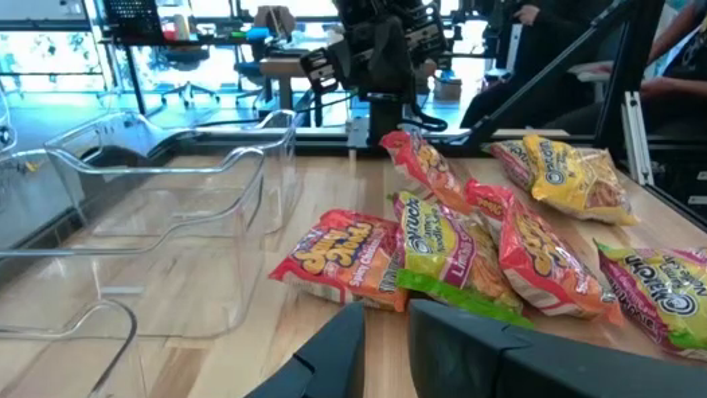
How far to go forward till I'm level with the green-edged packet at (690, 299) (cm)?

20.3

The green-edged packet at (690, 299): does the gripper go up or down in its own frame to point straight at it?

down

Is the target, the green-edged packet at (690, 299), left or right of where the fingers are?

right

